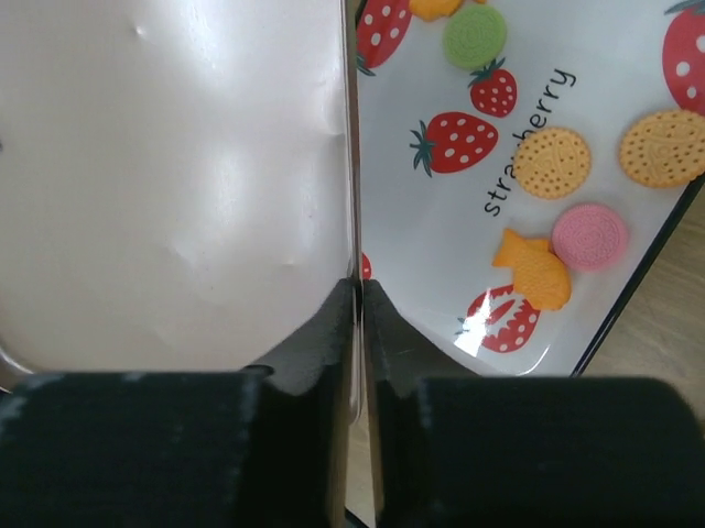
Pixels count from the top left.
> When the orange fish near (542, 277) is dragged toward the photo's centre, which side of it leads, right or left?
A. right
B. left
B.
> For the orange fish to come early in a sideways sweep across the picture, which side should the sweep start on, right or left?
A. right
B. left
A.
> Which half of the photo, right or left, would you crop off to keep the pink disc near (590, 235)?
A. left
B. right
A.
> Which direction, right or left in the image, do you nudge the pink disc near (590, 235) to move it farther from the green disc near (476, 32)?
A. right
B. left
A.
